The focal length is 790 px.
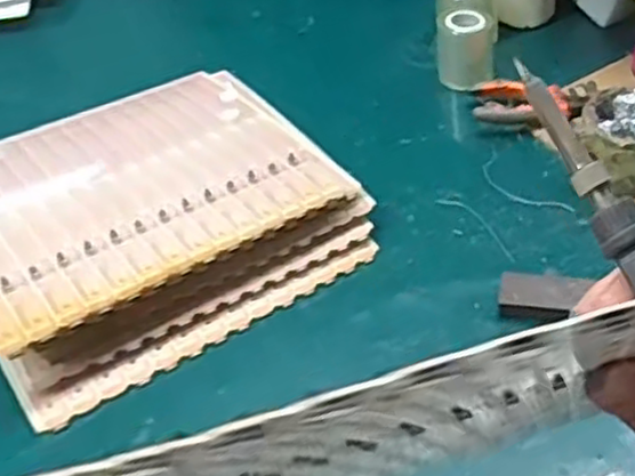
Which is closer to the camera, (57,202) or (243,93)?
(57,202)

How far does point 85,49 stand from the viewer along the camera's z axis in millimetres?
888

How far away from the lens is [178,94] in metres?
0.805

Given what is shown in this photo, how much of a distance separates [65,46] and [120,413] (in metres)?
0.474

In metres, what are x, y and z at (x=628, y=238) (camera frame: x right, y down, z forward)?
(0.103, 0.001, 0.251)

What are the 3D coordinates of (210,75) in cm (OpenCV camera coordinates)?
(-9.8, -16.1, 82.7)

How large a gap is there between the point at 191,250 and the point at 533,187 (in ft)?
0.908

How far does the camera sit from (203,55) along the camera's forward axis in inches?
34.35

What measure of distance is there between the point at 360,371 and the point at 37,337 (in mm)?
195

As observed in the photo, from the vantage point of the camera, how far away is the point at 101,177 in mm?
682

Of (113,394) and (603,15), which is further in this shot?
(603,15)

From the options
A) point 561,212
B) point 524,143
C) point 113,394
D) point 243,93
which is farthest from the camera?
point 243,93

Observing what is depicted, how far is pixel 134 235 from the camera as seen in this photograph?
0.607m

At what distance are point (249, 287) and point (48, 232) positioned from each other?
5.70 inches

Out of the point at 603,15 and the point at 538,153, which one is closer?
the point at 538,153

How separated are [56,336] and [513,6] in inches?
21.91

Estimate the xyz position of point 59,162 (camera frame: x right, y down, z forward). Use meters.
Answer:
(-0.199, -0.064, 0.721)

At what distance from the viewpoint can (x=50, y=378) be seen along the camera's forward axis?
57.3 cm

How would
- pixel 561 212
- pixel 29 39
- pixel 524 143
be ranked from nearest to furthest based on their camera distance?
pixel 561 212 → pixel 524 143 → pixel 29 39

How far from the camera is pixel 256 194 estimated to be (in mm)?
625

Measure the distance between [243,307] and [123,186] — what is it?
14.4 centimetres

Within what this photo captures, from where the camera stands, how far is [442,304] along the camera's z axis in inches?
23.01

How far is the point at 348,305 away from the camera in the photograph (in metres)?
0.596
